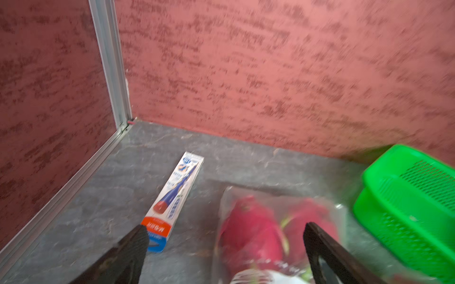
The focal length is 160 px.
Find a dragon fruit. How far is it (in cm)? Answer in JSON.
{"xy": [252, 241], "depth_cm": 19.4}
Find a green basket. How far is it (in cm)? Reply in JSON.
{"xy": [405, 203], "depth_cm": 43.8}
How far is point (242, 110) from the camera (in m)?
0.468
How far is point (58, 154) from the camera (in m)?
0.308
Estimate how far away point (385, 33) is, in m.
0.341
